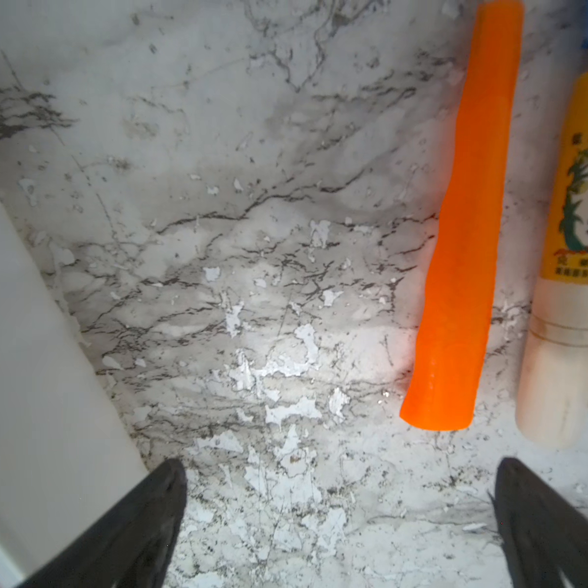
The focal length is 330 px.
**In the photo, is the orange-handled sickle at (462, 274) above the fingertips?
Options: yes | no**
yes

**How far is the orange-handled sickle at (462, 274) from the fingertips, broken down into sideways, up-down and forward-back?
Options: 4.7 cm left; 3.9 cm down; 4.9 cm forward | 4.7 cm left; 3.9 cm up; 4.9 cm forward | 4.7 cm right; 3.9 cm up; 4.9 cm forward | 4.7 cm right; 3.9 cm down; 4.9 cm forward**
4.7 cm right; 3.9 cm up; 4.9 cm forward

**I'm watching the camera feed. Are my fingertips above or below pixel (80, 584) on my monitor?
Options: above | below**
above

